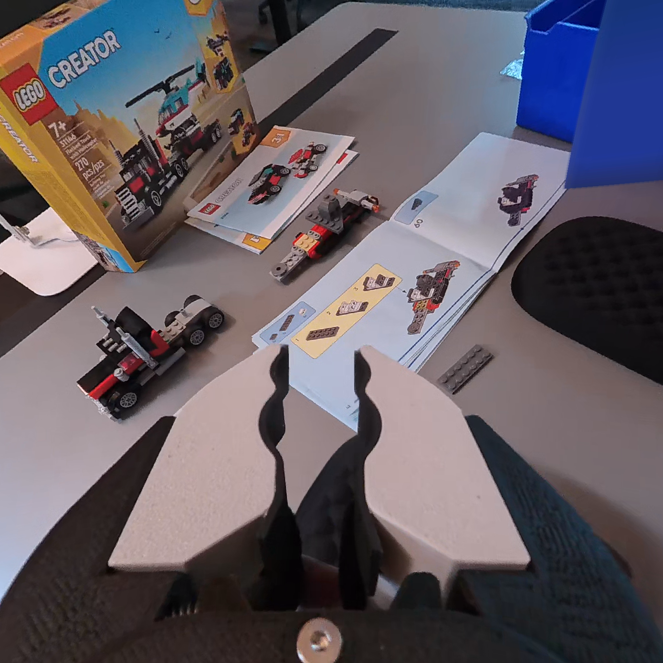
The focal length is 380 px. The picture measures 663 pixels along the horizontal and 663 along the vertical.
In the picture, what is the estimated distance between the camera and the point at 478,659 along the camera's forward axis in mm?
43

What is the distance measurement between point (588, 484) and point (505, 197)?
11.61 inches

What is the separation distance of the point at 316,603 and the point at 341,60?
757 mm

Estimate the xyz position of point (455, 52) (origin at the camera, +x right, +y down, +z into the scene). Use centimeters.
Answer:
(18.2, -40.6, 63.2)

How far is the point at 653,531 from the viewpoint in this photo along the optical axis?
221 millimetres

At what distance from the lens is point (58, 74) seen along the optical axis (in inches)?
13.09

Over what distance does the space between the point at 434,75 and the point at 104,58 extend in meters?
0.44

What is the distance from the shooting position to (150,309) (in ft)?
1.33

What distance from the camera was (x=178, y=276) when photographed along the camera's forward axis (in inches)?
16.85

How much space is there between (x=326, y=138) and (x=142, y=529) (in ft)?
1.82

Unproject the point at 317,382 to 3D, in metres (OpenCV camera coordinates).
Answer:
(-0.013, 0.045, 0.319)

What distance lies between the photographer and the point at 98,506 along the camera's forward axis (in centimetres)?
6.7

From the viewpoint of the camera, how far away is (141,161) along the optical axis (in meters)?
0.41

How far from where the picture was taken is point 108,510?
0.07 meters

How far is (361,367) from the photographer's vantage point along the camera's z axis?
127mm

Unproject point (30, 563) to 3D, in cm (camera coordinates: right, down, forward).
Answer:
(-4.9, 3.8, 5.7)
